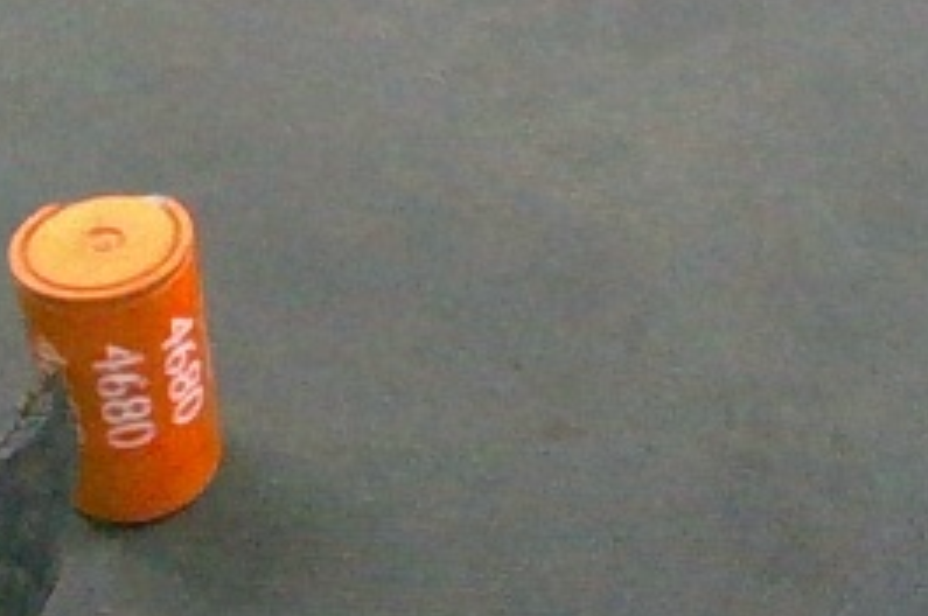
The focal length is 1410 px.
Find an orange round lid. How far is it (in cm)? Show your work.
Position in the image: (96, 250)
Edge pixels: (12, 248), (183, 248)
Span in the image = 183 - 12 = 171 px
Physical span ≈ 4.2 cm
Distance from the camera = focal length · physical span / span in the image = 1410 · 4.2 / 171 = 34.6 cm
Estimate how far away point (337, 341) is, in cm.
44.0
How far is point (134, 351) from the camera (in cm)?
34.2
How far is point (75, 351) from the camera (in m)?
0.338
